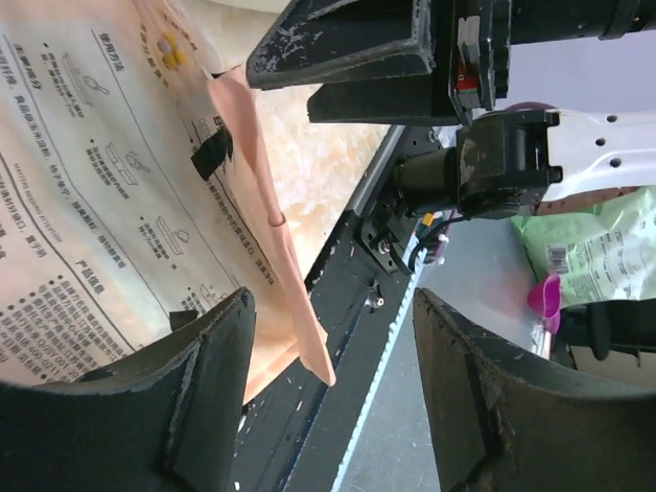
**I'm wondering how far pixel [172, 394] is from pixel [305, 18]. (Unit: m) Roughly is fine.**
0.14 metres

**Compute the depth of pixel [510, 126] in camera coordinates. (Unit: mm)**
330 millimetres

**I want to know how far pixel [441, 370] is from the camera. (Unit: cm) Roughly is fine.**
11 centimetres

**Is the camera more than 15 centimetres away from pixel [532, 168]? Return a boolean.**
true

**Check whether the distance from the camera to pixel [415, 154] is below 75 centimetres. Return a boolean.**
true

